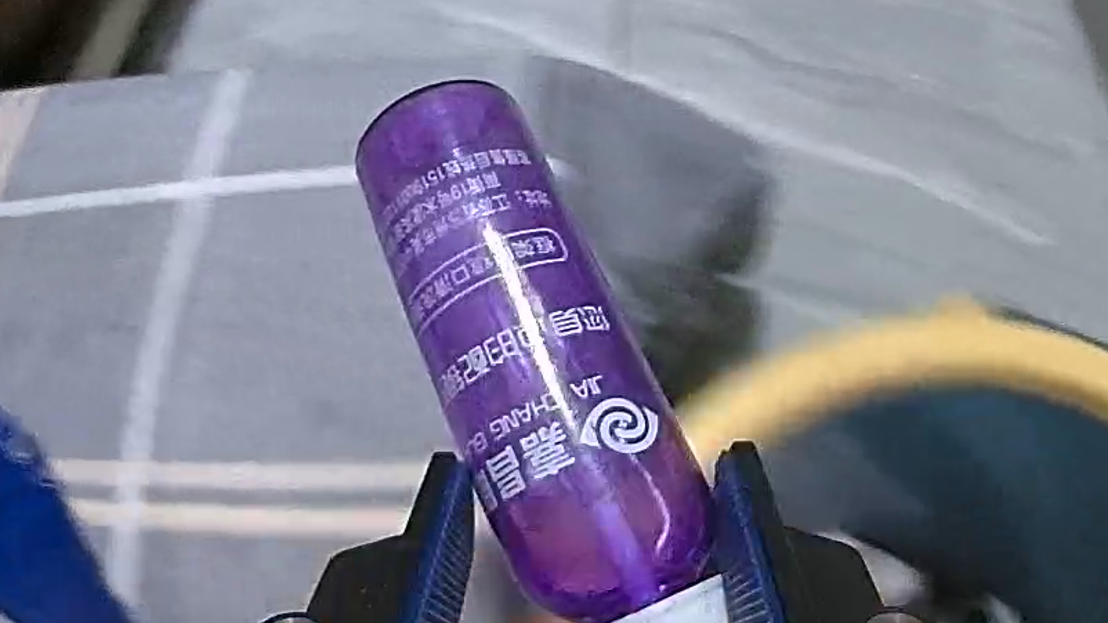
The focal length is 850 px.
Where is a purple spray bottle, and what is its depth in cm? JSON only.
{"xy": [578, 455], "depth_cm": 11.3}
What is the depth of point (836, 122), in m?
0.634
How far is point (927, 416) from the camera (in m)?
0.259
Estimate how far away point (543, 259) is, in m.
0.127
